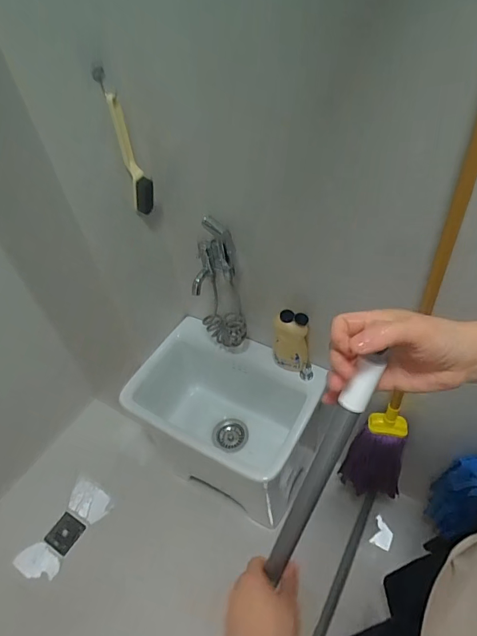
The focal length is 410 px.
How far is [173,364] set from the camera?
1104 millimetres

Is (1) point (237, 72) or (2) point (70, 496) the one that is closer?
(1) point (237, 72)

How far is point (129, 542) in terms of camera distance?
3.977ft

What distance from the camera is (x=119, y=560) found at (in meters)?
1.188

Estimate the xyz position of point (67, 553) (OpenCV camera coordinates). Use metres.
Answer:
(-0.495, 0.680, 1.172)

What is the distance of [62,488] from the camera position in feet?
3.997

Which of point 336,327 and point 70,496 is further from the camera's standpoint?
point 70,496

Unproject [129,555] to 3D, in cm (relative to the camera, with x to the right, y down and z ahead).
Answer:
(-32.2, 70.3, 120.0)

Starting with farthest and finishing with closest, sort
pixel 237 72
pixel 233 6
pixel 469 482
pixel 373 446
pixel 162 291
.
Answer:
pixel 162 291 → pixel 373 446 → pixel 469 482 → pixel 237 72 → pixel 233 6

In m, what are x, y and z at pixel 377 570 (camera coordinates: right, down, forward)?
(0.379, 0.686, 1.102)

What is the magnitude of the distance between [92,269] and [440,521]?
1.021m

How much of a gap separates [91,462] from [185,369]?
447mm

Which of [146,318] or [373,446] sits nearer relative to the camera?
[373,446]

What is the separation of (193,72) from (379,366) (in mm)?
373

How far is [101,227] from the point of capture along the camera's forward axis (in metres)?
0.868

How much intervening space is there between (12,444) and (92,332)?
39.8 cm

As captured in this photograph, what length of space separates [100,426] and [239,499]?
472 mm

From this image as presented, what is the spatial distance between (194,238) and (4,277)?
0.499m

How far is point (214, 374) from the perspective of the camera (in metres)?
1.127

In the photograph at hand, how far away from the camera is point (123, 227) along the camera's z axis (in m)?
0.873

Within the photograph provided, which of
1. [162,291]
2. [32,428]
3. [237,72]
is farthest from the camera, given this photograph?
[32,428]

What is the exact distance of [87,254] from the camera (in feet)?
3.042

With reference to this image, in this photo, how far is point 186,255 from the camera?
37.50 inches
